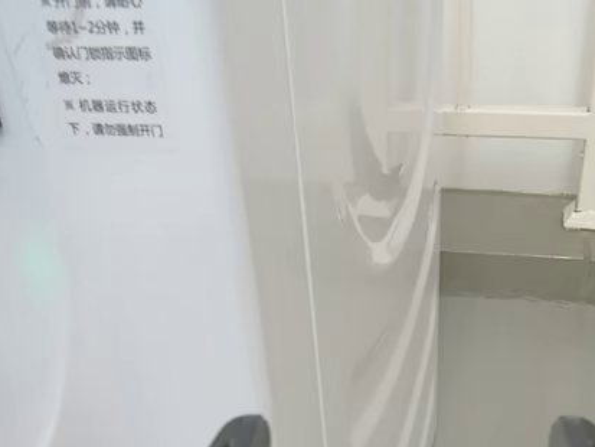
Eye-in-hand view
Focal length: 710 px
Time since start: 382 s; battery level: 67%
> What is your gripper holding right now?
Nothing that can be seen.
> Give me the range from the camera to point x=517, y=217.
118.3 cm
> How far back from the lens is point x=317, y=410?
29.6 cm
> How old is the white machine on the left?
I can't tell its age from this photo.
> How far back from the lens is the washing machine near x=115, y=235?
23.4 cm
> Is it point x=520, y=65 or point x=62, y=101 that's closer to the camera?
point x=62, y=101
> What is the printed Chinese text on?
The white panel on the left.
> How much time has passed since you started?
It has been 382 s since I started.
